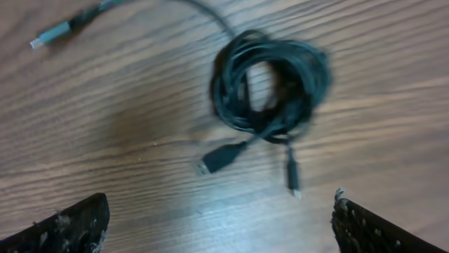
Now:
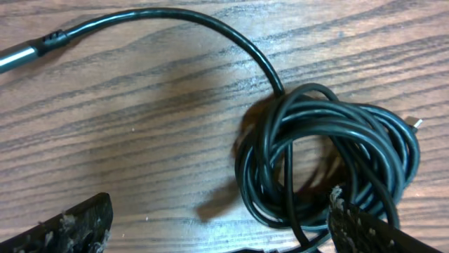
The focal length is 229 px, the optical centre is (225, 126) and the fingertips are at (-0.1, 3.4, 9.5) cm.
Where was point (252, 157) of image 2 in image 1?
[220, 86]
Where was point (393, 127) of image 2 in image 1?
[309, 54]
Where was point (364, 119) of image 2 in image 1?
[288, 50]
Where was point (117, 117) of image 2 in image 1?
[126, 71]
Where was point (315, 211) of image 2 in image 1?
[271, 120]
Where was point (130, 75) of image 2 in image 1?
[131, 40]
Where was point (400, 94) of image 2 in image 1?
[319, 34]
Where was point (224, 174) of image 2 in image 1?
[205, 105]
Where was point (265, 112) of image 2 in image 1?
[225, 51]
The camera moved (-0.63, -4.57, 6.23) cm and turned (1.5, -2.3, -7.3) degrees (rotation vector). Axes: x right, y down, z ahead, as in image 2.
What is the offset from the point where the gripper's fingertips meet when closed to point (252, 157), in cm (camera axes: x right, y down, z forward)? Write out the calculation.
In image 1: (220, 86)
Lens distortion: small
Corrected for the turn = (220, 86) rotated by (-1.5, 2.3, 7.3) degrees = (234, 92)
Parallax in y = 92 - 157 = -65 px
Pixels from centre = 92 - 126 = -34 px
Depth = (focal length × move down - pixels from centre × move ahead) / parallax = (229 × (-4.57) - (-34) × 6.23) / (-65) = (-1046.53 - (-211.82)) / (-65) = -834.71 / (-65) = 12.8 cm
Right of the camera = (x - centre x) × depth / focal length = (252 - 225) × 12.8 / 229 = 1.5 cm
Down from the camera = (y - centre y) × depth / focal length = (157 - 126) × 12.8 / 229 = 1.7 cm
From the fingertips = (right, down, depth) - fingertips = (1.5, 1.7, 12.8) - (-0.1, 3.4, 9.5) = (1.6, -1.7, 3.3) cm
Is that point where the fingertips would close? no
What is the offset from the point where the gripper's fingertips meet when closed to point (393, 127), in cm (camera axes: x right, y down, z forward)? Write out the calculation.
In image 1: (309, 54)
Lens distortion: small
Corrected for the turn = (309, 54) rotated by (-1.5, 2.3, 7.3) degrees = (327, 71)
Parallax in x = 327 - 393 = -66 px
Pixels from centre = 327 - 225 = 102 px
Depth = (focal length × move right - pixels from centre × move ahead) / parallax = (229 × (-0.63) - 102 × 6.23) / (-66) = (-144.27 - 635.46) / (-66) = -779.73 / (-66) = 11.8 cm
Right of the camera ≈ 8.8 cm
Down from the camera ≈ 0.0 cm
From the fingertips = (right, down, depth) - fingertips = (8.8, 0.0, 11.8) - (-0.1, 3.4, 9.5) = (8.9, -3.4, 2.3) cm
Is that point where the fingertips would close? no
